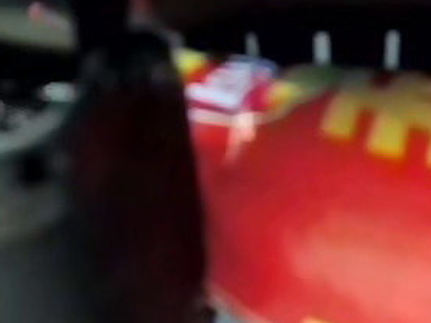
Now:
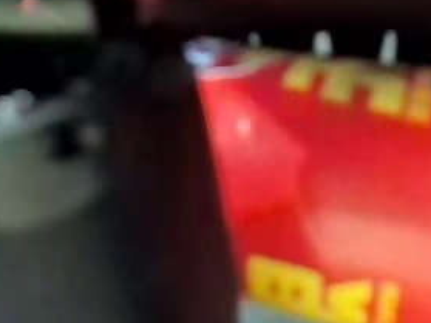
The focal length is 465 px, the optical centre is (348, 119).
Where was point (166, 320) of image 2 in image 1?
on the gripper
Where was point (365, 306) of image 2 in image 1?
moved
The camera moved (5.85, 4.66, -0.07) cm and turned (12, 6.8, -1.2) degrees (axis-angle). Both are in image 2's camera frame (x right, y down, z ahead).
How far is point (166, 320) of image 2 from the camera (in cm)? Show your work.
Match in image 1: it moves with the camera, so can't triangulate
Estimated depth: about 6.8 cm
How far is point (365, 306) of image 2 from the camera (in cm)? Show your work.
Match in image 1: it moved, so can't triangulate
Estimated depth: about 8.0 cm
